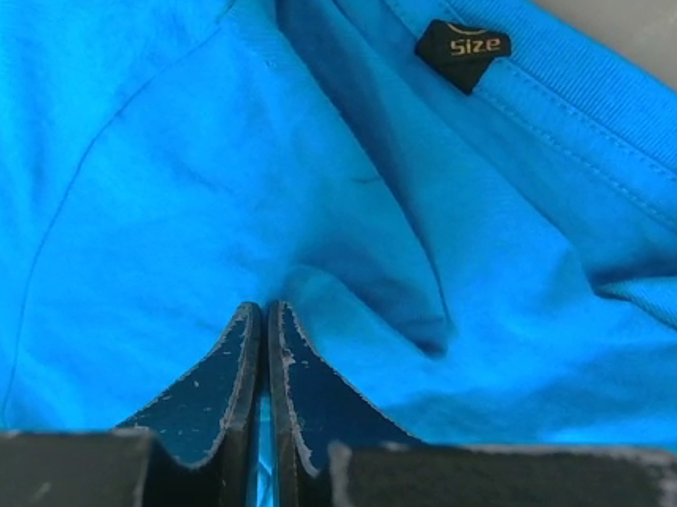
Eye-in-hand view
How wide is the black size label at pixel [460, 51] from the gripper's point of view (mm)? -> ~16 millimeters.
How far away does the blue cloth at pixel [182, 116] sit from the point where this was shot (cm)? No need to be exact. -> ~16 centimeters.
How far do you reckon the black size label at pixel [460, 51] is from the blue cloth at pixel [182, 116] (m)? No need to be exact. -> ~0.07 meters.
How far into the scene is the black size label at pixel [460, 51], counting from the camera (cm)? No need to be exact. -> ~14 centimeters.
